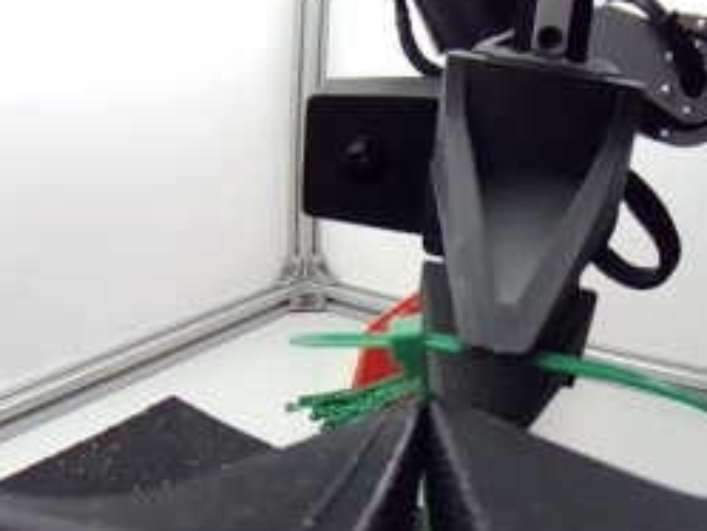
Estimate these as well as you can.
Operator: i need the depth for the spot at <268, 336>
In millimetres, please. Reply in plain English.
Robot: Looking through the camera, the spot at <268, 336> is about 921 mm away.
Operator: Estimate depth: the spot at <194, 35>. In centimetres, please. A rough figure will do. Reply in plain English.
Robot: Relative to the camera, the spot at <194, 35> sits at a depth of 79 cm.
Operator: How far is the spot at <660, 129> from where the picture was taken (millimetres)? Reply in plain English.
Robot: The spot at <660, 129> lies at roughly 236 mm from the camera.
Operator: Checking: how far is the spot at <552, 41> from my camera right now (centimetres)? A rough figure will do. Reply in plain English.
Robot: The spot at <552, 41> is at a depth of 15 cm.
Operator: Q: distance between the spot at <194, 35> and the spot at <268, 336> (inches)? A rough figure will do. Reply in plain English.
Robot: The straight-line distance between the spot at <194, 35> and the spot at <268, 336> is 17 in.
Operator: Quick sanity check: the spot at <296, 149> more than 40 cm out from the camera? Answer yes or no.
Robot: yes
